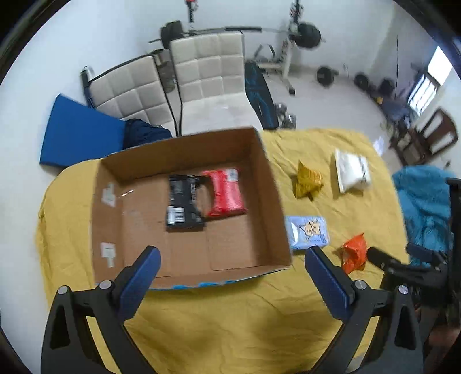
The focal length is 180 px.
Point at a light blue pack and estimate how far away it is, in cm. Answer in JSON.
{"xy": [308, 231], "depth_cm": 35.0}
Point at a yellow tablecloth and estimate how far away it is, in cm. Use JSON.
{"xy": [230, 322], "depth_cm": 29.7}
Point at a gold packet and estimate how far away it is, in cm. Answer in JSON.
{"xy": [307, 179], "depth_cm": 37.9}
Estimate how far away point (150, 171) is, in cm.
38.4
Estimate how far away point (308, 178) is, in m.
0.378
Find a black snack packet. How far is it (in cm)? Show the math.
Location: (182, 207)
Edge pixels: (185, 175), (185, 229)
Apparent size = 229 - 175 = 54 px
Physical size ≈ 11.8 cm
Depth = focal length * physical size / apparent size = 180 * 11.8 / 54 = 39.3 cm
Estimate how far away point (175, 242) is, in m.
0.354
